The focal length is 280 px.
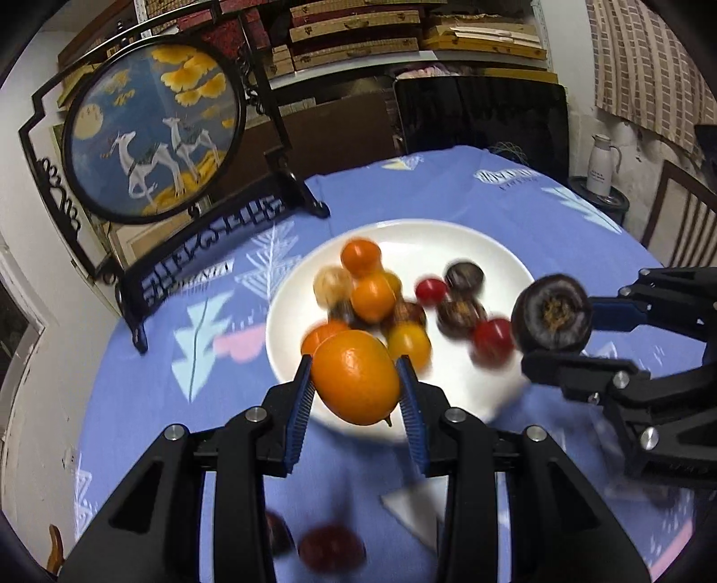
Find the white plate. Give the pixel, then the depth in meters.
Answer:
(488,250), 0.271 meters

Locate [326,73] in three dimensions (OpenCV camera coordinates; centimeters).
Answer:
(-11.6, -88.7, 83.9)

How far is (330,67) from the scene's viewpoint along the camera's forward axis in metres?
0.822

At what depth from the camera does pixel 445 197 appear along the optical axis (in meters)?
0.409

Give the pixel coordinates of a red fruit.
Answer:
[331,548]

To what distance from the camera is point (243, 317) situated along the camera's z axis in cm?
31.4

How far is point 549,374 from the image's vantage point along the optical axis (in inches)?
3.59

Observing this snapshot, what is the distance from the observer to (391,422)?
0.561 feet

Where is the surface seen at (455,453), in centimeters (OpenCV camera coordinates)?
(2.8, 4.4, 6.4)

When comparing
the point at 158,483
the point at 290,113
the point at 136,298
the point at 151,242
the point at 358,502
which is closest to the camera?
the point at 158,483

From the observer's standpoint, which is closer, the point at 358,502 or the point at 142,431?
the point at 358,502

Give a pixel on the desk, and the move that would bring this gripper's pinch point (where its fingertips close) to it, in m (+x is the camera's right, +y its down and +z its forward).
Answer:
(148,381), offset (-0.268, 0.078, 0.140)

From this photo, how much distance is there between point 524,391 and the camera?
0.596ft

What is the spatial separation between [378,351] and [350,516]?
0.461 feet

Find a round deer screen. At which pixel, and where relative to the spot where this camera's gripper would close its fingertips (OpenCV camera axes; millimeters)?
(152,130), offset (-291, -271, 131)

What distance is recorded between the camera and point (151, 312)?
372 millimetres

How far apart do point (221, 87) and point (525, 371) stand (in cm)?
48.9

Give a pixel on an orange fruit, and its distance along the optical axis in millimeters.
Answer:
(356, 379), 93 millimeters

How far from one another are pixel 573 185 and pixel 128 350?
1632 millimetres

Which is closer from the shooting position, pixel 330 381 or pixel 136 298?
pixel 330 381

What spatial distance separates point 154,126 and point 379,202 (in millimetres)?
390

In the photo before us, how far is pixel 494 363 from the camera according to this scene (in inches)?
7.48
